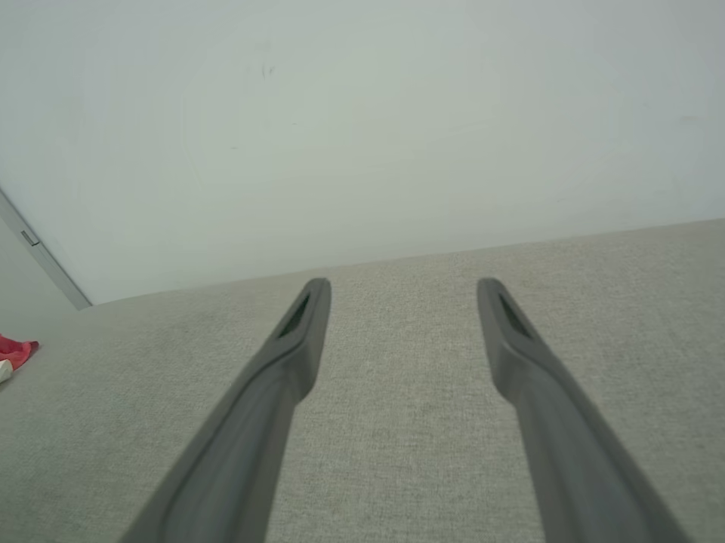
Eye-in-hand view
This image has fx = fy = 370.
Looking at the point at (450, 77) and the point at (373, 499), the one further back is the point at (450, 77).
A string stretched from the point at (386, 51) to the point at (373, 499) would measure 50.8 centimeters.
In camera coordinates, the point at (388, 372) has a depth of 28.6 centimeters.
